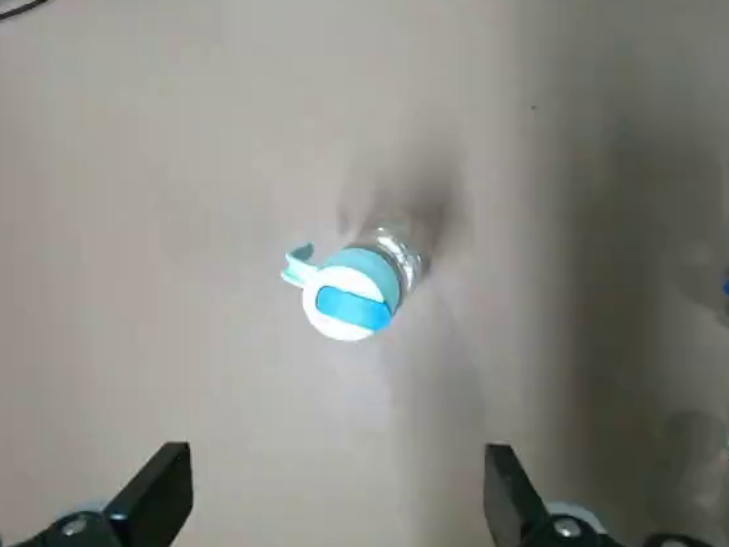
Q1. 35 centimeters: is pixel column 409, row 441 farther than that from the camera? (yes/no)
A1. yes

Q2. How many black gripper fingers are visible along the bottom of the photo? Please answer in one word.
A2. Two

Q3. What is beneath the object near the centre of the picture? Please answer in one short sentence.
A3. The object is on a plain, light greyish-beige surface.

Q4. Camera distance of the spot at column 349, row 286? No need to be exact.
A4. approximately 35 centimeters

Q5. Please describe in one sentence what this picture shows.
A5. The picture shows, from above, a small clear container with a teal, white and blue lid on a plain, light greyish-beige surface.

